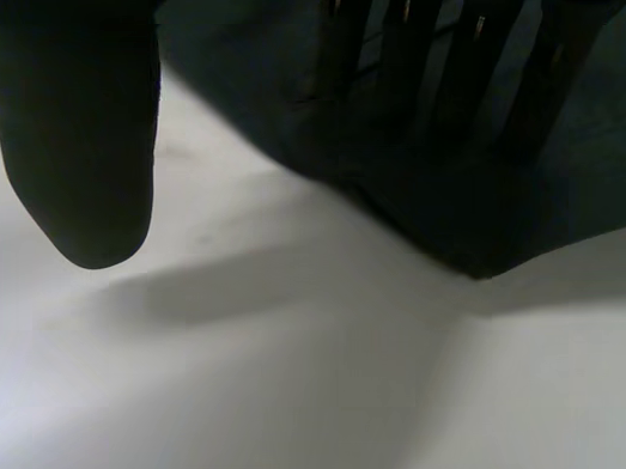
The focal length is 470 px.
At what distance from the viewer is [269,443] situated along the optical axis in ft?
0.540

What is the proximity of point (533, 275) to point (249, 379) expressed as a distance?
0.421 ft

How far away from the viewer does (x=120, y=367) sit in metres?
0.179

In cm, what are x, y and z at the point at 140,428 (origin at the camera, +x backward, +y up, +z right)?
(-16.7, -6.8, -6.0)

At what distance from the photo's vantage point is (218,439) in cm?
16.5

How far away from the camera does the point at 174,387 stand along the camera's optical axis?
17.5 centimetres

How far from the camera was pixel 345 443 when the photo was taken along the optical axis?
16.5 cm

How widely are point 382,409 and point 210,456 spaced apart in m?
0.062

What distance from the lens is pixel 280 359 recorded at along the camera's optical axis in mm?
181

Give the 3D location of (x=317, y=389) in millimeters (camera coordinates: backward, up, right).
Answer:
(-175, -57, 2)

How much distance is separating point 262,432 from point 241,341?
35 millimetres

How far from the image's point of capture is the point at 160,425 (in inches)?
6.62

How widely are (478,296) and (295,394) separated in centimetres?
8.6

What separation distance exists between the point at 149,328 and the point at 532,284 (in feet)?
0.527

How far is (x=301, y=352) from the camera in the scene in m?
0.183

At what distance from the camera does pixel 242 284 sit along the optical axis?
7.81 inches

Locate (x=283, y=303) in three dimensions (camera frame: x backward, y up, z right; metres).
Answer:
(-0.194, -0.028, -0.012)

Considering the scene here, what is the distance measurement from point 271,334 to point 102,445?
0.225ft
